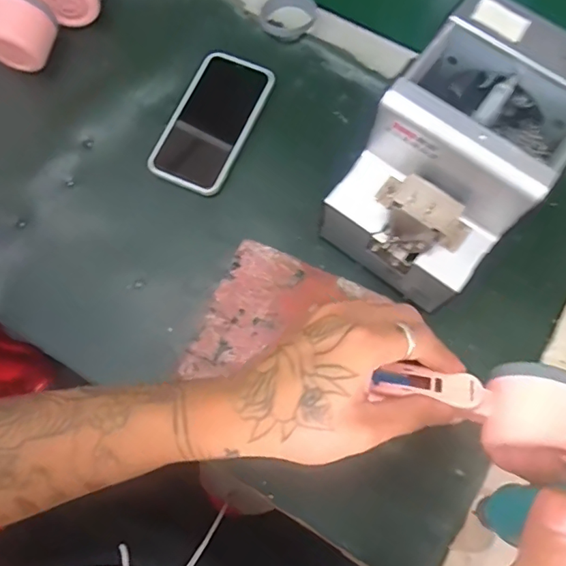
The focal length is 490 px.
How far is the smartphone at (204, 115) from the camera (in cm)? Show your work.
Edges: (244, 60), (178, 185)
True size across the line of sight ≈ 14.0 cm
Apparent size = √((244 − 178)² + (185 − 60)²) = 141 px
Depth = focal length × true size ÷ apparent size = 490 × 14.0 ÷ 141 = 48.7 cm
